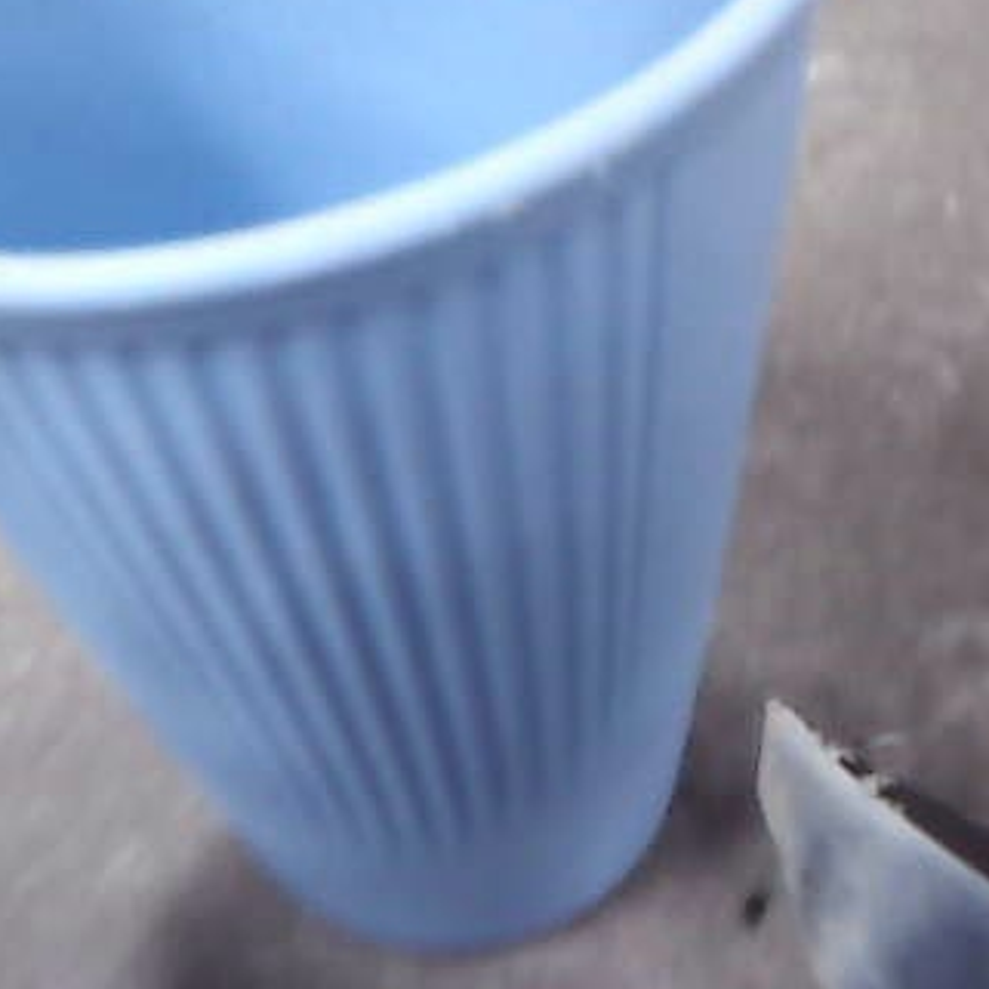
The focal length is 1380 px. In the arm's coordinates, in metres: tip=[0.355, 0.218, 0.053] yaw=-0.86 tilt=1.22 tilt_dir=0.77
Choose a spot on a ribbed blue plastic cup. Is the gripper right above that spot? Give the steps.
Ribbed blue plastic cup: pixel (272, 146)
Going straight down, the gripper lands at: (319, 836)
Offset right in the picture ≈ 0.002 m
Offset up in the picture ≈ 0.056 m
Picture right, in the arm's axes = (cos(yaw), sin(yaw)) = (cos(-0.86), sin(-0.86)) = (0.652, -0.758)
Picture up, in the arm's axes = (-sin(yaw), cos(yaw)) = (0.758, 0.652)
Move = offset right × picture right + offset up × picture up = 0.002 × (0.652, -0.758) + 0.056 × (0.758, 0.652) = (0.044, 0.035) m
New position = tip + move = (0.355, 0.218) + (0.044, 0.035) = (0.399, 0.253) m
Length of the move = √(0.044² + 0.035²) = 0.056 m
Lined up (within 0.02 m)? 0.056 ≥ 0.02, so no
